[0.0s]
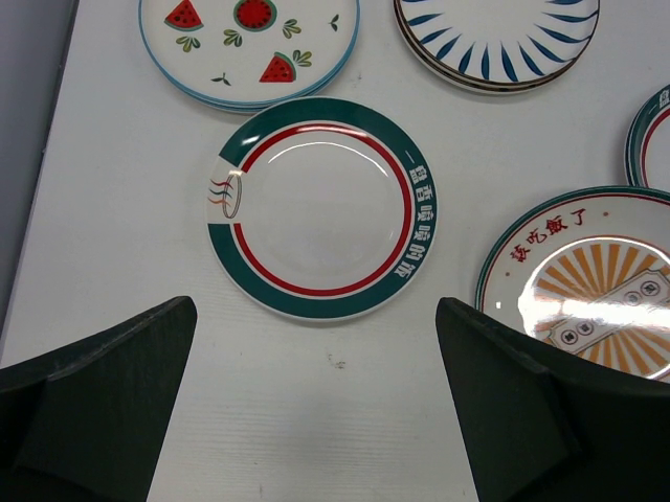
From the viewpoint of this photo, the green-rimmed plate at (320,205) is 37.1 centimetres away.
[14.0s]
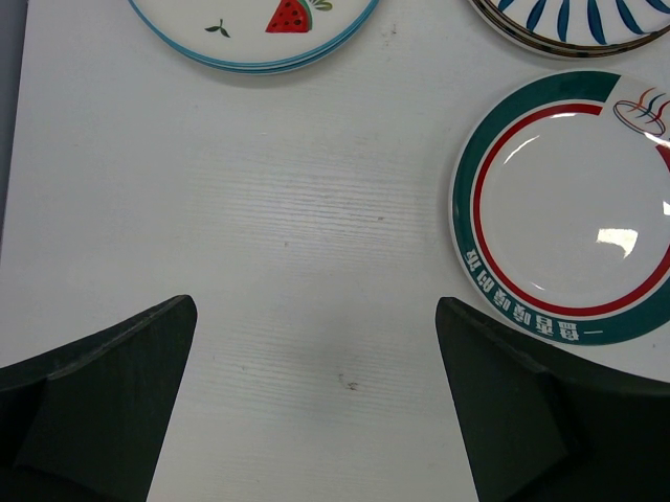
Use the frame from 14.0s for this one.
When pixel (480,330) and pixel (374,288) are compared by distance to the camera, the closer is pixel (480,330).
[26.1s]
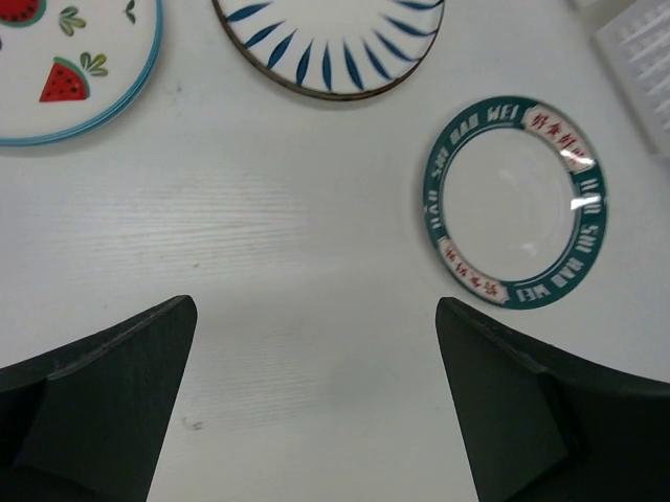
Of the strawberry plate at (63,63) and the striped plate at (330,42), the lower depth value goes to the strawberry plate.
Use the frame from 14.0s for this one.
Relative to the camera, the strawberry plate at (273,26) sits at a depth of 29.5 centimetres.
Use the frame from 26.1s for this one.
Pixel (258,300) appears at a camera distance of 33.8 centimetres.
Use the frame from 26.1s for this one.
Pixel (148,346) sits 11.1 centimetres from the camera.
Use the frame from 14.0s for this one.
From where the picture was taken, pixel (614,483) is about 6.2 centimetres away.
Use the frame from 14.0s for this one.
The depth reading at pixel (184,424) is 31.1 centimetres.
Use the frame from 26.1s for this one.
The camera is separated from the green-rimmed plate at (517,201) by 39.2 centimetres.
